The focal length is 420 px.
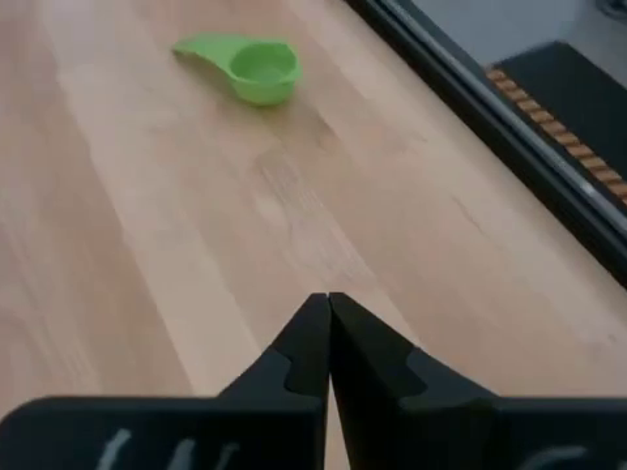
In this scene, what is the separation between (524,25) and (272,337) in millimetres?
2167

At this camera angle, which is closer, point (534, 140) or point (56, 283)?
point (56, 283)

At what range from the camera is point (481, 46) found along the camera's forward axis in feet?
5.977

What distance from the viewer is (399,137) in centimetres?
36.6

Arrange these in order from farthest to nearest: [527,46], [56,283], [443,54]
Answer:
[527,46] > [443,54] > [56,283]

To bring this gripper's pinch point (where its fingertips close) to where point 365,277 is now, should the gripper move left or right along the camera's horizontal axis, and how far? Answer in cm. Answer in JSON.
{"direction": "right", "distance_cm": 3.2}

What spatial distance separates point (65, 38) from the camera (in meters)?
0.378

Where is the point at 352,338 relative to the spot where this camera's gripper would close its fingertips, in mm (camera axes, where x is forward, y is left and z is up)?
(-31, -4, 0)

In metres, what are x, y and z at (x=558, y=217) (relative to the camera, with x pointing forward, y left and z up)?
(0.341, -0.190, 0.014)

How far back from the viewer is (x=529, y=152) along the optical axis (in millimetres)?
354

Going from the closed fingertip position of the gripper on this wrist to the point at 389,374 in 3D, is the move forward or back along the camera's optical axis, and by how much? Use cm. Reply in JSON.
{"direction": "back", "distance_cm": 4.4}

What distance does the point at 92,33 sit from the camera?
1.265 ft

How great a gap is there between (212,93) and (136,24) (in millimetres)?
122

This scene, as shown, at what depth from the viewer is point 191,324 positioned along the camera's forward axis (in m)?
0.264

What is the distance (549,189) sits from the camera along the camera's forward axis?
341 mm

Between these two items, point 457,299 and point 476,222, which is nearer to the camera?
point 457,299

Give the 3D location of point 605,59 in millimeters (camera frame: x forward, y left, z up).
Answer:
(1881, -1244, 751)

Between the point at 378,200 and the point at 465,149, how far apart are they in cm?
9.9

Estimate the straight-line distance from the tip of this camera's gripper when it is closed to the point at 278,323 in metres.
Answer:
0.169

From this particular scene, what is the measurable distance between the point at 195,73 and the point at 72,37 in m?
0.126

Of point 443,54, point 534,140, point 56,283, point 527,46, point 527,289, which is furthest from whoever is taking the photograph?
point 527,46

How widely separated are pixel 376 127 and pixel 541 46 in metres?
1.884

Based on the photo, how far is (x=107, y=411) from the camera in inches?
1.33

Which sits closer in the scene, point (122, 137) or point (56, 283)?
point (56, 283)

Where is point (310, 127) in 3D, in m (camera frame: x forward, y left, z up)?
(0.360, 0.003, 0.091)

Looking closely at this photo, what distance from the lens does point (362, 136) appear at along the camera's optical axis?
362 millimetres

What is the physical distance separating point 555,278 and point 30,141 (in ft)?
1.350
